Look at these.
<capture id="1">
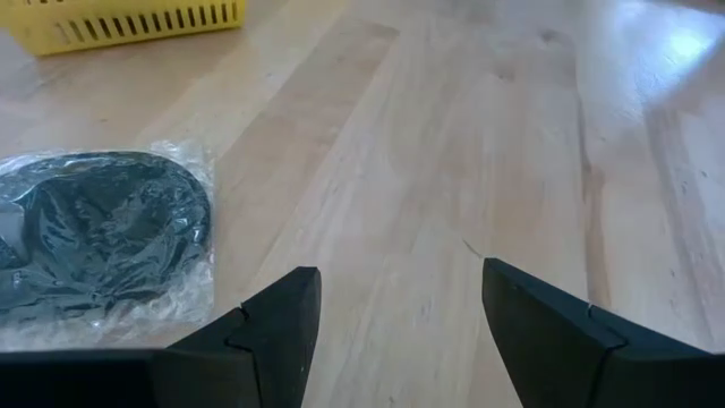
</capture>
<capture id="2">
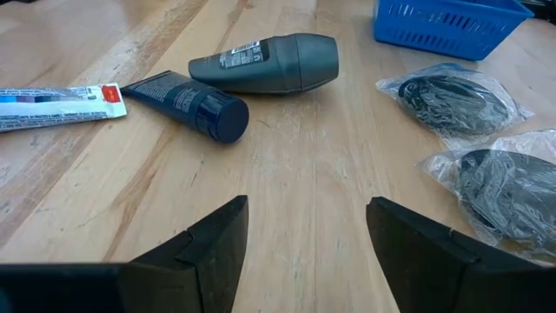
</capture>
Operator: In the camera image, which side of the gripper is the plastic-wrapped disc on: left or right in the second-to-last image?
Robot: left
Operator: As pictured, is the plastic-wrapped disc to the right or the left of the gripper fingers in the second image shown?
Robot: right
